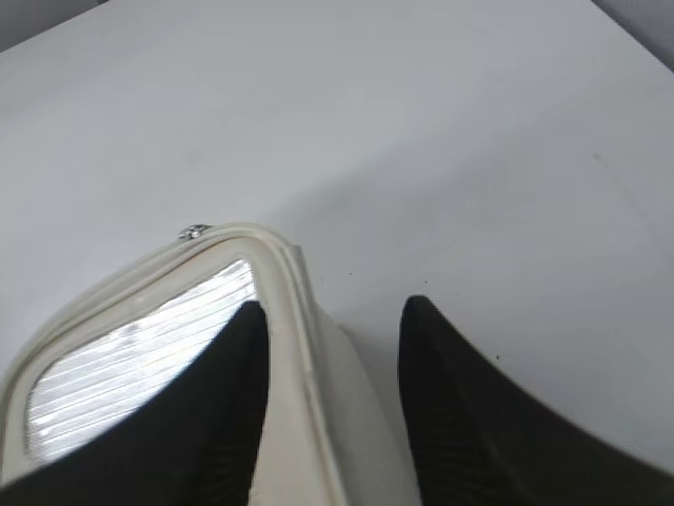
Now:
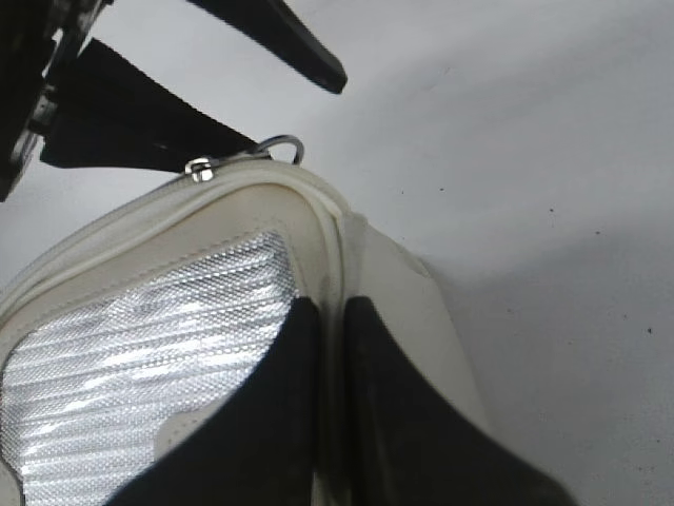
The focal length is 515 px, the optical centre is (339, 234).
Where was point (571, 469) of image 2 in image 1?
hidden
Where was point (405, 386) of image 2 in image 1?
on the gripper
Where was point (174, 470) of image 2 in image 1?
on the gripper
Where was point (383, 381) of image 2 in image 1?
on the gripper
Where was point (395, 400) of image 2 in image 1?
on the gripper
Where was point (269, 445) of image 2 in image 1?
on the gripper
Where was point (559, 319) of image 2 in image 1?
hidden
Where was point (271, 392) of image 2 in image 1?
on the gripper
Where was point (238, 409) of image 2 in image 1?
on the gripper
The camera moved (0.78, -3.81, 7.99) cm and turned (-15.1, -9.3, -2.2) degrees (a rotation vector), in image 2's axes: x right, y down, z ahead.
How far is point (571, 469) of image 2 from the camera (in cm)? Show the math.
In image 1: hidden, so can't triangulate
Depth by eye ≈ 20.6 cm
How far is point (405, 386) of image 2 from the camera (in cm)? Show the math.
In image 1: it moves with the camera, so can't triangulate
Depth by eye ≈ 8.2 cm
